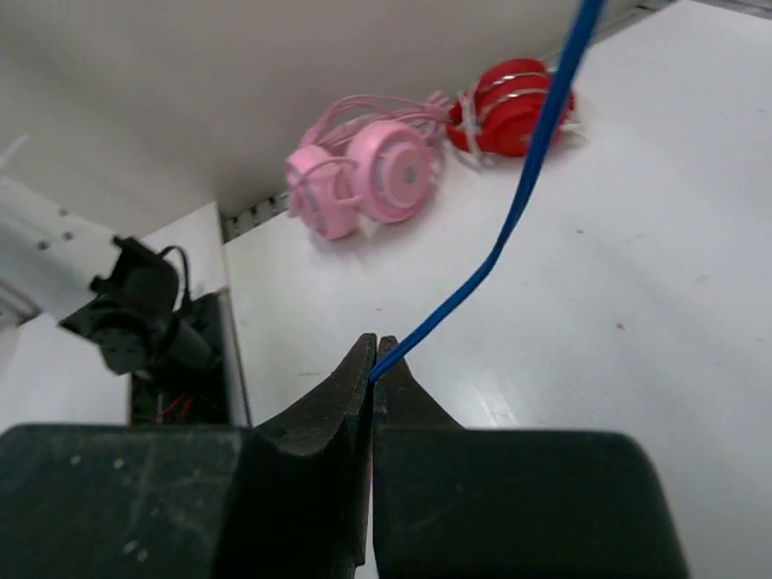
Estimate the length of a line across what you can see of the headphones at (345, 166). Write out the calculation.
Real size ≈ 15.6 cm
Opposite edges: (285, 169), (434, 163)
Size in pixels = √((434 - 285)² + (169 - 163)²) = 149 px
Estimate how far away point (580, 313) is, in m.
0.381
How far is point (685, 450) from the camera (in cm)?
29.4
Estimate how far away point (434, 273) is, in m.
0.460
